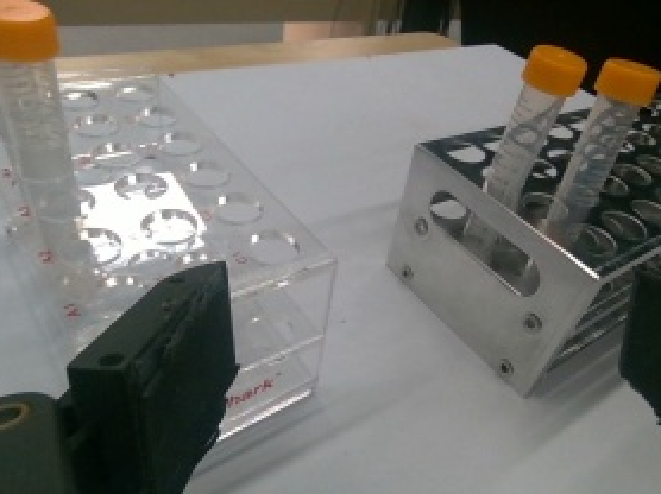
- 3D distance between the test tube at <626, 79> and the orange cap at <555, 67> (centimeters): 2.8
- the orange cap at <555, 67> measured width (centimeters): 1.9
